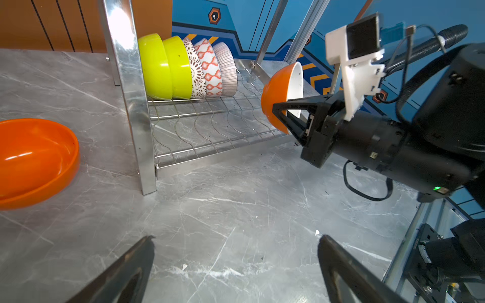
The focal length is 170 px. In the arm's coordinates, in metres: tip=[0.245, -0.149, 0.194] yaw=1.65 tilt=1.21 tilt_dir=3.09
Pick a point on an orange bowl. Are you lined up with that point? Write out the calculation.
Orange bowl: pixel (39, 150)
Where the gripper would land, going straight down: (192, 281)
Error right in the picture ~ -0.231 m
Error up in the picture ~ 0.125 m
Picture right, in the arm's axes = (cos(yaw), sin(yaw)) = (cos(1.65), sin(1.65)) = (-0.079, 0.997)
Picture up, in the arm's axes = (-sin(yaw), cos(yaw)) = (-0.997, -0.079)
Move = error right * picture right + error up * picture up = -0.231 * (-0.079, 0.997) + 0.125 * (-0.997, -0.079) = (-0.106, -0.240) m
Goal = tip + move = (0.245, -0.149) + (-0.106, -0.240) = (0.139, -0.389) m
Distance to move = sqrt((-0.106)**2 + (-0.240)**2) = 0.262 m
Lined up (within 0.02 m)? 0.262 >= 0.02, so no
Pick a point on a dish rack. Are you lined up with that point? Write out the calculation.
Dish rack: pixel (187, 135)
Where the gripper would land, going straight down: (192, 281)
Error right in the picture ~ -0.051 m
Error up in the picture ~ 0.238 m
Picture right, in the arm's axes = (cos(yaw), sin(yaw)) = (cos(1.65), sin(1.65)) = (-0.079, 0.997)
Picture up, in the arm's axes = (-sin(yaw), cos(yaw)) = (-0.997, -0.079)
Move = error right * picture right + error up * picture up = -0.051 * (-0.079, 0.997) + 0.238 * (-0.997, -0.079) = (-0.233, -0.070) m
Goal = tip + move = (0.245, -0.149) + (-0.233, -0.070) = (0.012, -0.219) m
Distance to move = sqrt((-0.233)**2 + (-0.070)**2) = 0.243 m
Lined up (within 0.02 m)? 0.243 >= 0.02, so no
